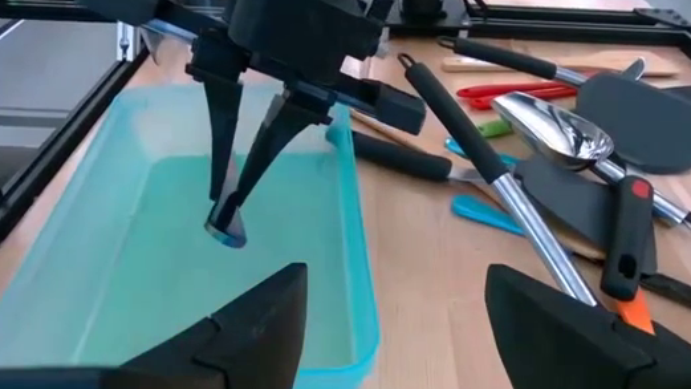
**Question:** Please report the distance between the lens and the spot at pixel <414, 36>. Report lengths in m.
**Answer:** 0.597m

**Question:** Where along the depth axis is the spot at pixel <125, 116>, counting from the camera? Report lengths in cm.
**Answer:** 36.7cm

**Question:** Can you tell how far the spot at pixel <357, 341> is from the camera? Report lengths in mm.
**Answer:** 250mm

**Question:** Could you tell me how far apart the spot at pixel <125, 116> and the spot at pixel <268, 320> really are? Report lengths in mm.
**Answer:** 350mm

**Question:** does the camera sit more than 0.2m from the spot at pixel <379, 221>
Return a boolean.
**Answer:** true

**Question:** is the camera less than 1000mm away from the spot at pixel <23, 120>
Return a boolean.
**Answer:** false

